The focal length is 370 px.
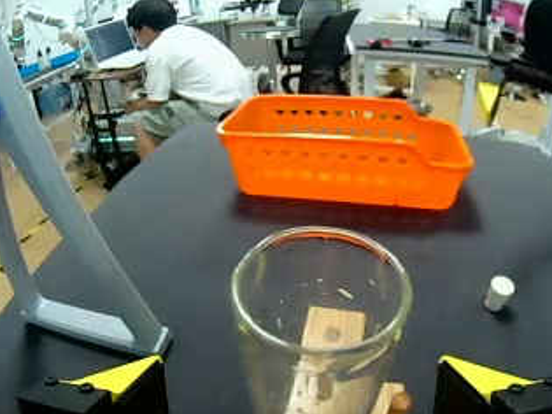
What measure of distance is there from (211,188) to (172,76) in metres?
1.335

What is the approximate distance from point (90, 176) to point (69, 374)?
7.982 ft

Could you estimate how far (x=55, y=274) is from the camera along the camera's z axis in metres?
0.357

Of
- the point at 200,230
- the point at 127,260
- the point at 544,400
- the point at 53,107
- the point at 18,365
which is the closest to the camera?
the point at 544,400

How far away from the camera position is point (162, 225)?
0.422 meters

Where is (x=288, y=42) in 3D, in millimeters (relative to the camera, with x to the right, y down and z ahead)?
(87, -1365, 2888)

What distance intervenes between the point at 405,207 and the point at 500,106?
3728 mm

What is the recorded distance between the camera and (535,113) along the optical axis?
3150mm

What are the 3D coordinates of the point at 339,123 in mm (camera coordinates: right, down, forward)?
(89, -120, 520)

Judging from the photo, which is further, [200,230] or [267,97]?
[267,97]

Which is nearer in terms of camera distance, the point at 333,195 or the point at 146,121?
the point at 333,195

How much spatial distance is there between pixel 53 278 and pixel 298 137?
311 millimetres

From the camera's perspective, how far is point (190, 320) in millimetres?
300

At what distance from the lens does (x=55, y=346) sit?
10.86 inches

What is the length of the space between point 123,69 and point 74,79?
0.310 meters

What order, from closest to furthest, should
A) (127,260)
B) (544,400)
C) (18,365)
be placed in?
(544,400)
(18,365)
(127,260)

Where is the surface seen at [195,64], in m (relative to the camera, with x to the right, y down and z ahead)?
(-0.377, -0.661, 1.607)

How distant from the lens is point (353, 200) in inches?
16.89

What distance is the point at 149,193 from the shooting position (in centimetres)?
48.7

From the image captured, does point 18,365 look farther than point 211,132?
No

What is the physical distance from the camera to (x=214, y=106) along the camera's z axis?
66.34 inches

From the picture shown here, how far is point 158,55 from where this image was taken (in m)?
1.562

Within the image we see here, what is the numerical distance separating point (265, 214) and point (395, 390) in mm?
255
